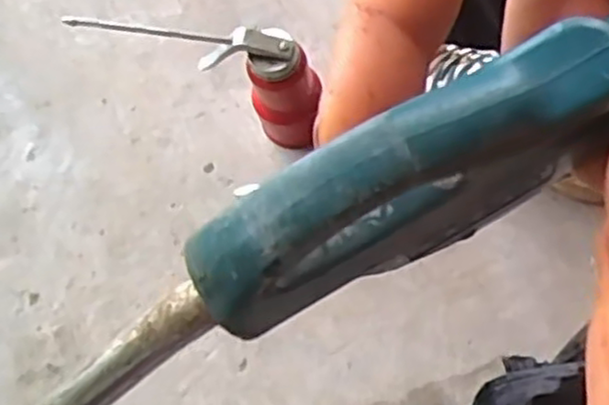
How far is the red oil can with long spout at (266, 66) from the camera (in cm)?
63.0
